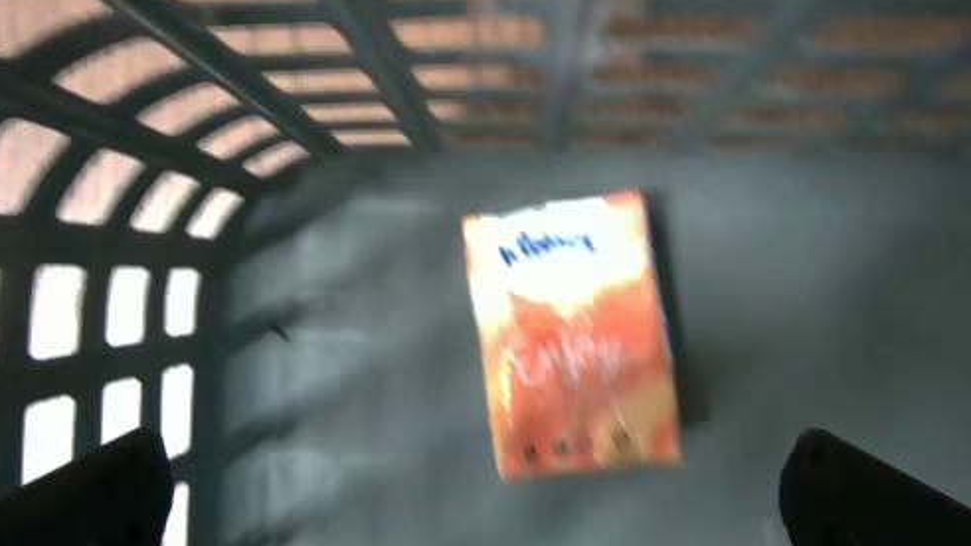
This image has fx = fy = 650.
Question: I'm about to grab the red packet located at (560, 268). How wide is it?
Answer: In reality, the red packet located at (560, 268) is 2.0 inches wide.

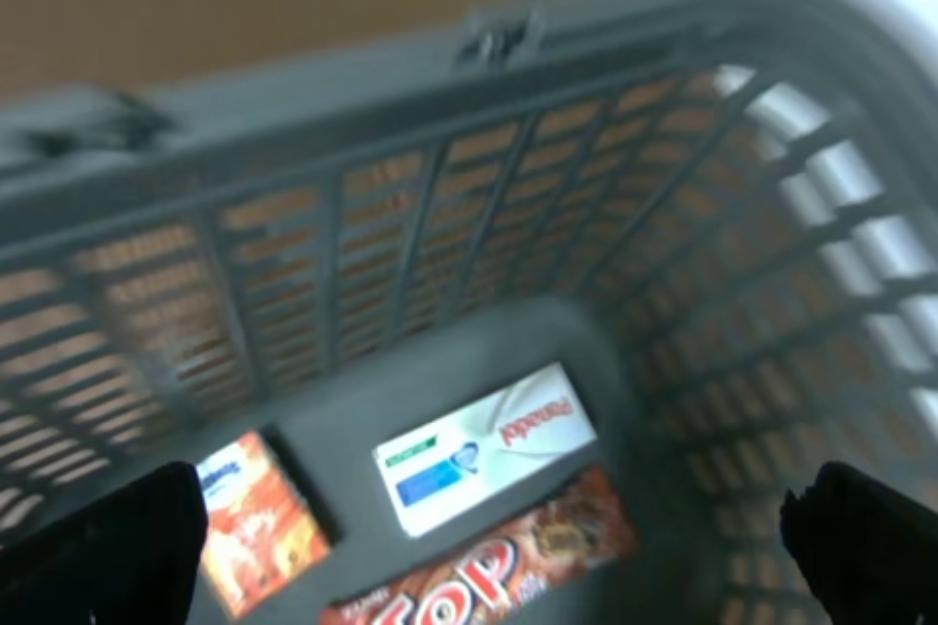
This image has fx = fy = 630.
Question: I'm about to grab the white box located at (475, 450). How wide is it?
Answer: In reality, the white box located at (475, 450) is 1.9 inches wide.

